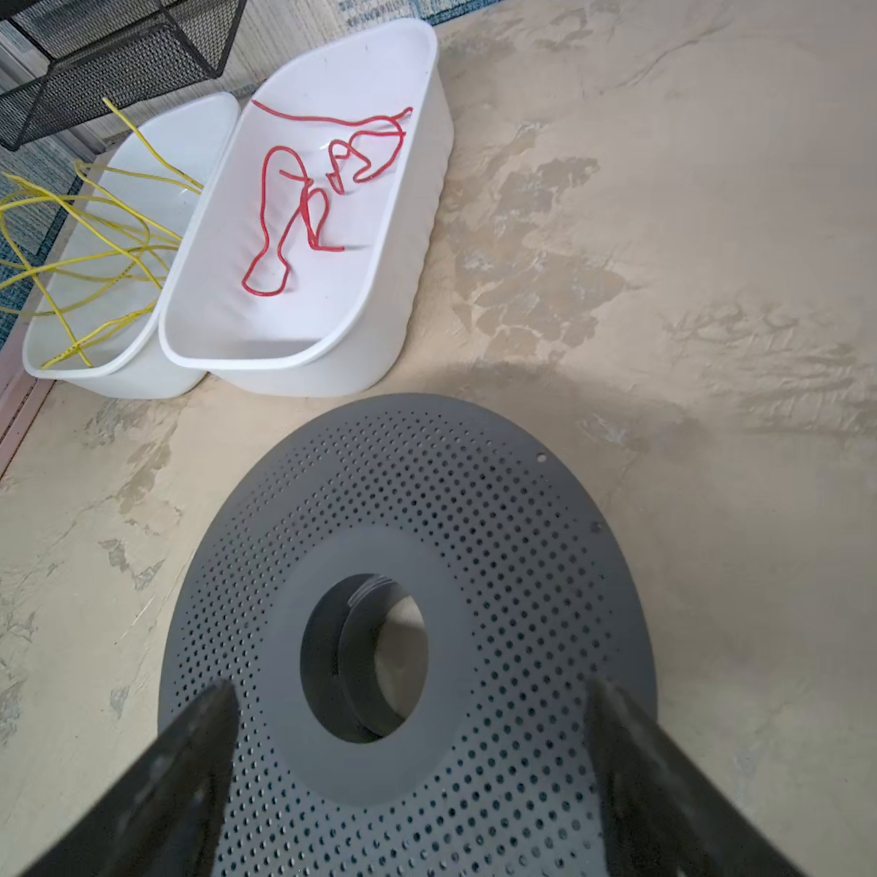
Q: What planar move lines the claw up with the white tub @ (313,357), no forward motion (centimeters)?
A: 4.7 cm to the left and 0.6 cm up to line up with the white tub @ (313,357).
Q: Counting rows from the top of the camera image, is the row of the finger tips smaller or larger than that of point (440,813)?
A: The row number is smaller for the finger tips.
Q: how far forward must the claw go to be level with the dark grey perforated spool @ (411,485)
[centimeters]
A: Approximately 10.7 cm.
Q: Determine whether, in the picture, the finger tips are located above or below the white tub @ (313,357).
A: In the picture, the finger tips are below the white tub @ (313,357).
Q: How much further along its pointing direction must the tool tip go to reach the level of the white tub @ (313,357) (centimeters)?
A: 18.0 cm forward.
